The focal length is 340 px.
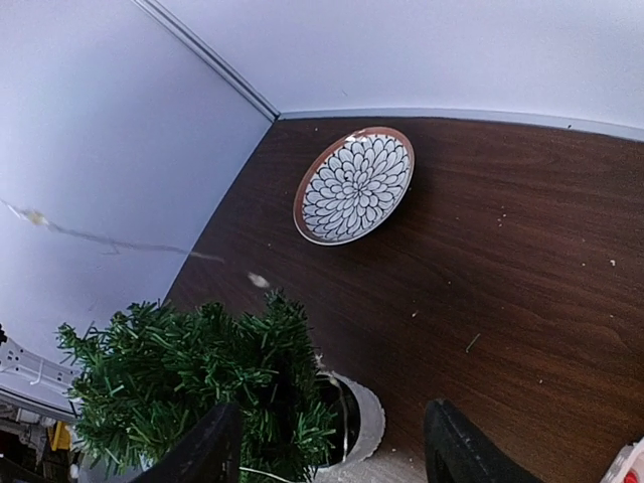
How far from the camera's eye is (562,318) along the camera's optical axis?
0.27 metres

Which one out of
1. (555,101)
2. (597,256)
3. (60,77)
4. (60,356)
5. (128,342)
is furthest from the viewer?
(60,356)

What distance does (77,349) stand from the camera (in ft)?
0.56

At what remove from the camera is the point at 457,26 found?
1.146 ft

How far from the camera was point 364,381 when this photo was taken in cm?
36.5

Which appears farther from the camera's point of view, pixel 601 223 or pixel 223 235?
pixel 223 235

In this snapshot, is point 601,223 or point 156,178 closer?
point 601,223

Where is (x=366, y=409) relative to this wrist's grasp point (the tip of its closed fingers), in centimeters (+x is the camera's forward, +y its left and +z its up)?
(20.2, -3.6, -10.6)

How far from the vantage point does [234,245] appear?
26.21 inches

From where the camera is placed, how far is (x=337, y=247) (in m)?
0.49

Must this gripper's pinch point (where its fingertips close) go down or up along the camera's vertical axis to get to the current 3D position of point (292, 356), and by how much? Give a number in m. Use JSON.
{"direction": "down", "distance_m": 0.020}

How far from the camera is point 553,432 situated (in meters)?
0.22

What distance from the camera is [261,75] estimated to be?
73.7 cm

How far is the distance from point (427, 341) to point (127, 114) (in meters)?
0.75

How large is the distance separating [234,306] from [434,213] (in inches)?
14.40

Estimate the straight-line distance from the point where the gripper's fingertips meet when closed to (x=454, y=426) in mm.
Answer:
36

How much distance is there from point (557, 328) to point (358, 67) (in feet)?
1.63

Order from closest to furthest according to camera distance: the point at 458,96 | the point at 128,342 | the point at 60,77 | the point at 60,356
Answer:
the point at 128,342
the point at 458,96
the point at 60,77
the point at 60,356

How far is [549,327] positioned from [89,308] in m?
0.90

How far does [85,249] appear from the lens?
0.66m

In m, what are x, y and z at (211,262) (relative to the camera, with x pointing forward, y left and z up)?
(0.694, 0.244, -0.049)

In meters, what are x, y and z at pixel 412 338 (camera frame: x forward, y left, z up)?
(0.356, -0.093, -0.109)

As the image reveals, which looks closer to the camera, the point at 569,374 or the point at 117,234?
the point at 569,374

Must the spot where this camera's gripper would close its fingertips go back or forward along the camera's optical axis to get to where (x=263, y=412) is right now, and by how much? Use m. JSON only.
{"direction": "forward", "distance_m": 0.079}

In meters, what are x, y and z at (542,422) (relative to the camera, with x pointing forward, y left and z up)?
(0.233, -0.193, -0.164)

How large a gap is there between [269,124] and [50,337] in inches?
31.81

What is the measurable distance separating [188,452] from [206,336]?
0.14 m
